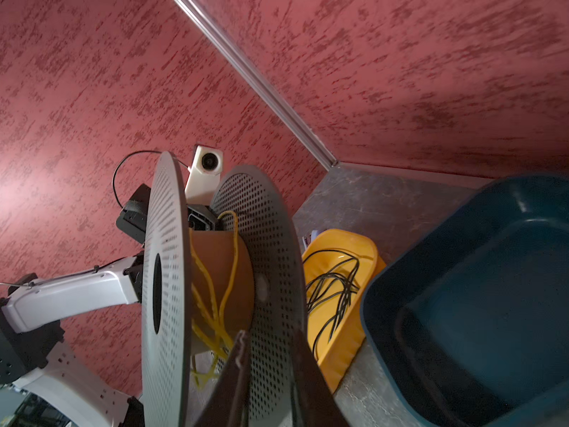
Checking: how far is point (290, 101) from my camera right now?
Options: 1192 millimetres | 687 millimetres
687 millimetres

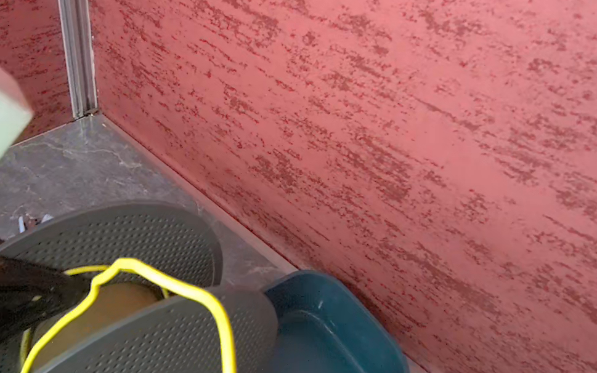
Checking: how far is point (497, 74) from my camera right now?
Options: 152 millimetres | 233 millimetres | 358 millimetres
358 millimetres

